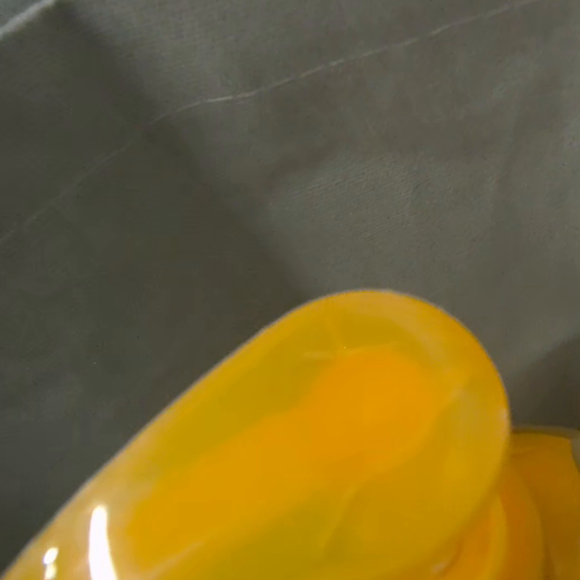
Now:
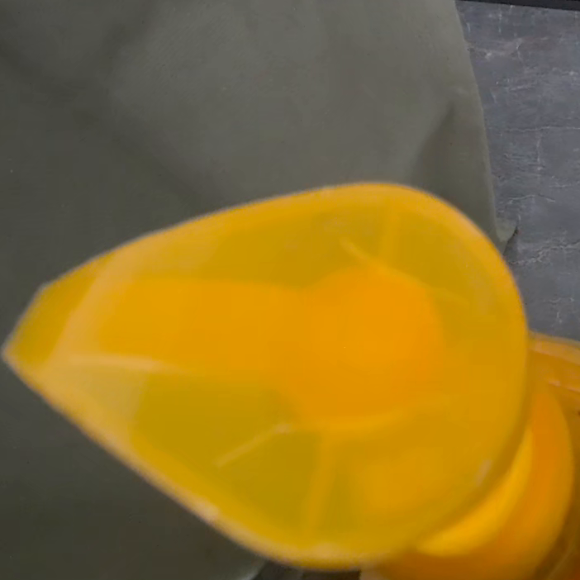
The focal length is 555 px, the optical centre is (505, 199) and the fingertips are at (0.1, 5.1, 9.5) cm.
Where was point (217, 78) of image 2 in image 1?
[367, 223]
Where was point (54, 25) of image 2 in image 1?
[233, 145]
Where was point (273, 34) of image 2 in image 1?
[438, 204]
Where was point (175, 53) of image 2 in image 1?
[335, 192]
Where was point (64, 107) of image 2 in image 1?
[218, 203]
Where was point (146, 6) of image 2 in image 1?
[324, 150]
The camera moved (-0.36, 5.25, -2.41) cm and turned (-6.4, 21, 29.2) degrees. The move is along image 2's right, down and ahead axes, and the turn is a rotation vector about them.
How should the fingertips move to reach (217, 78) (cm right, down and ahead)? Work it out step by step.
Same point in image 1: (367, 223)
Lens distortion: small
Corrected for the turn = (367, 223) rotated by (6.4, -21, -29.2) degrees = (149, 294)
Parallax in y = 294 - 78 = 216 px
Pixels from centre = 294 - 199 = 95 px
Depth = (focal length × move down - pixels from centre × move ahead) / parallax = (555 × 5.25 - 95 × (-2.41)) / 216 = (2913.75 - (-228.95)) / 216 = 3142.7 / 216 = 14.5 cm
Right of the camera ≈ -7.5 cm
Down from the camera ≈ -2.9 cm
From the fingertips = (right, down, depth) - fingertips = (-7.5, -2.9, 14.5) - (0.1, 5.1, 9.5) = (-7.6, -8.0, 5.0) cm
Would closing now pinch that exact spot? no
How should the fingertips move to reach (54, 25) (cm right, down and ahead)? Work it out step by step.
Same point in image 1: (233, 145)
Lens distortion: small
Corrected for the turn = (233, 145) rotated by (6.4, -21, -29.2) degrees = (-90, 305)
Parallax in y = 305 - 25 = 280 px
Pixels from centre = 305 - 199 = 106 px
Depth = (focal length × move down - pixels from centre × move ahead) / parallax = (555 × 5.25 - 106 × (-2.41)) / 280 = (2913.75 - (-255.46)) / 280 = 3169.21 / 280 = 11.3 cm
Right of the camera ≈ -9.2 cm
Down from the camera ≈ -3.3 cm
From the fingertips = (right, down, depth) - fingertips = (-9.2, -3.3, 11.3) - (0.1, 5.1, 9.5) = (-9.3, -8.4, 1.8) cm
Would closing now pinch that exact spot? no
